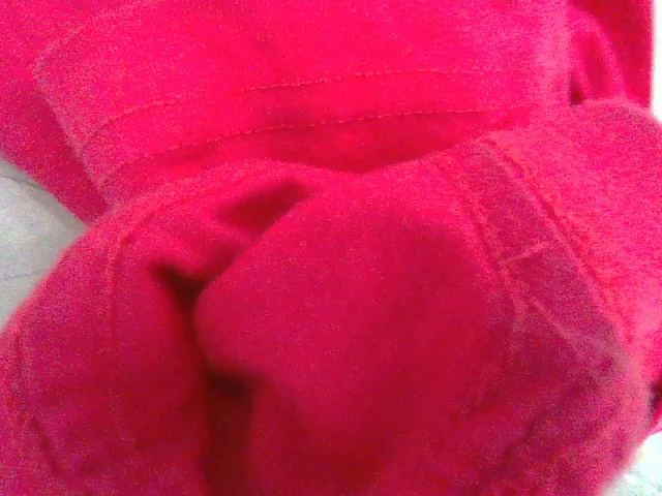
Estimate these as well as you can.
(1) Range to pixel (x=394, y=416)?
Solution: It's 7.2 centimeters away.
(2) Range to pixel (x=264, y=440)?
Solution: It's 7.2 centimeters away.
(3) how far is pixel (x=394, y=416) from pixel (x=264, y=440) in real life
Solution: Close to 2.4 centimeters.
